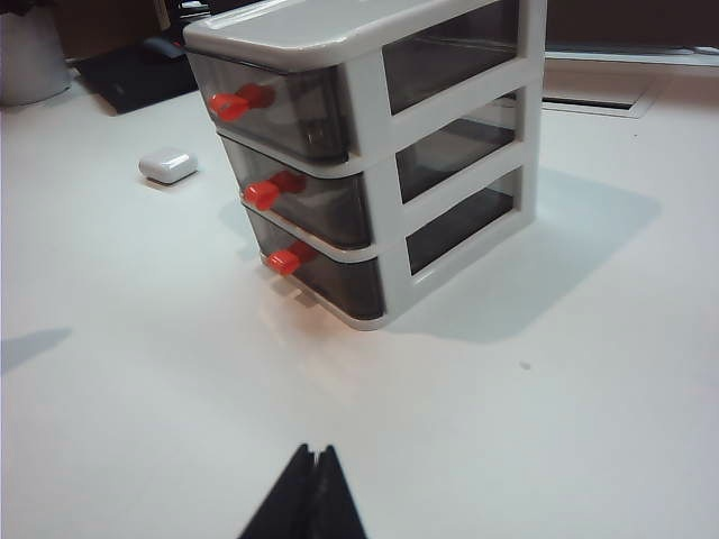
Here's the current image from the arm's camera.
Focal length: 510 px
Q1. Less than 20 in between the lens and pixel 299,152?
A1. yes

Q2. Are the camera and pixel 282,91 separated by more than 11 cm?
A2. yes

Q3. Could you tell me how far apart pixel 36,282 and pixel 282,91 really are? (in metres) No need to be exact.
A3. ~0.28 m

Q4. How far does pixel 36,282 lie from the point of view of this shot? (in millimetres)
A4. ~394 mm

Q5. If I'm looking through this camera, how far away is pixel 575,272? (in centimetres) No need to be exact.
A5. ~31 cm

